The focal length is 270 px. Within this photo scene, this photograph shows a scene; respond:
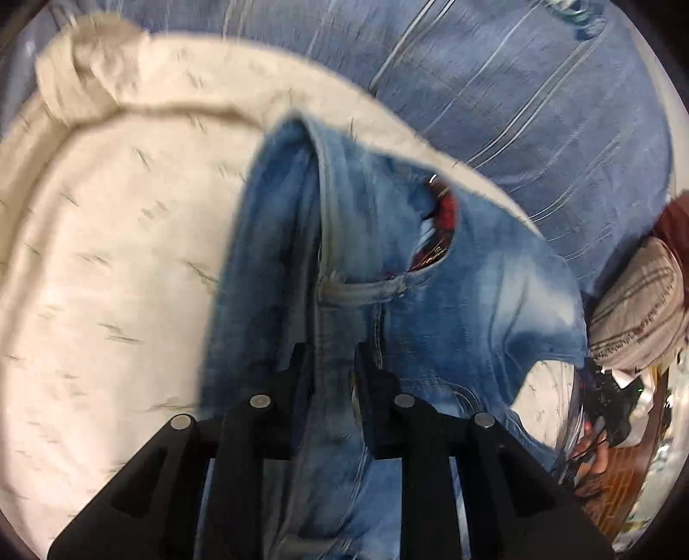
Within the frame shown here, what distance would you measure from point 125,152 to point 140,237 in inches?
2.65

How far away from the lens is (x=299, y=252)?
0.134 meters

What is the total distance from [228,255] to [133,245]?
5.7 centimetres

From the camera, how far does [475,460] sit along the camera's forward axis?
52 millimetres

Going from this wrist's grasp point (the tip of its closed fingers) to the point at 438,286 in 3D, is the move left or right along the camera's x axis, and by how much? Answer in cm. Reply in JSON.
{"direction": "right", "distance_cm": 6.6}

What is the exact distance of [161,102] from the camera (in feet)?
0.409

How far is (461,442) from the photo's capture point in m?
0.061

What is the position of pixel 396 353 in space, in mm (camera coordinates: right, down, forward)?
(36, 40, 146)

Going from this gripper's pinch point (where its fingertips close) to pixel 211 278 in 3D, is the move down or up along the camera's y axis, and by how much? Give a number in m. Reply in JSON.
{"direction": "up", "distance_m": 0.037}

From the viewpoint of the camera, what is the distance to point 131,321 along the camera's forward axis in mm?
105

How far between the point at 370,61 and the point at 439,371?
25.5cm

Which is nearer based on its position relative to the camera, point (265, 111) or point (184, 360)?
point (184, 360)

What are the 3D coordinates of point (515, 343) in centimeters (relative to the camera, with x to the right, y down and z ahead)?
(16.8, 5.5, 19.9)

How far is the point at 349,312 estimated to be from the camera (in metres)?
0.133

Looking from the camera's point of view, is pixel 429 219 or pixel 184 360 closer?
pixel 184 360

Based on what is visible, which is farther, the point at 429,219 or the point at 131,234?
the point at 429,219

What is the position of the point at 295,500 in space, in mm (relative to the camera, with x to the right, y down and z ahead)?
(-20, 115, 105)

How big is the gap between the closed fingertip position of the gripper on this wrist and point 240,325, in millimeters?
48

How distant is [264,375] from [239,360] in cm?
1.4

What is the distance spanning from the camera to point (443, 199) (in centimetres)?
16.3

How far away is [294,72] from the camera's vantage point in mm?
154

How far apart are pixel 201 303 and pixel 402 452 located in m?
0.113

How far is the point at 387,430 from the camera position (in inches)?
2.66

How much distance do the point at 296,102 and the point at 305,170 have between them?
0.070 meters

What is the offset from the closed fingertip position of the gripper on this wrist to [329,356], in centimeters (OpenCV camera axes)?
(-0.2, 0.1, -0.4)
